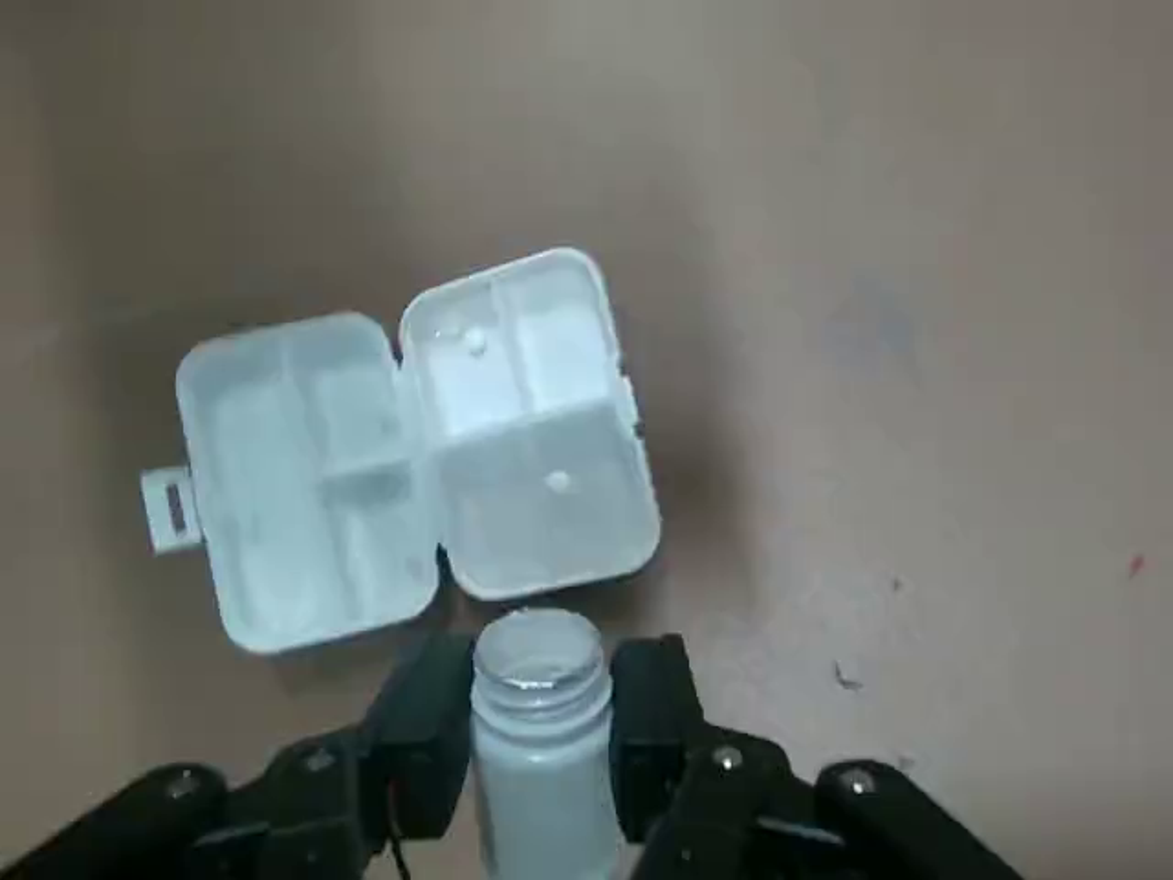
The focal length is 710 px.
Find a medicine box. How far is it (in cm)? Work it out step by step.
Pixel: (534, 461)
Endpoints: (151, 526), (635, 399)
Apparent span = sqrt((635 - 151)**2 + (526 - 399)**2) = 500 px
Physical span ~ 16.4 cm
Distance from the camera = focal length * physical span / apparent span = 710 * 16.4 / 500 = 23.3 cm
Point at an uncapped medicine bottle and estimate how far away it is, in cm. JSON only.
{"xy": [536, 736], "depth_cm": 11.9}
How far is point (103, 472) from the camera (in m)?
0.276
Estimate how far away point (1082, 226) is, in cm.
24.0
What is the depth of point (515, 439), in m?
0.239
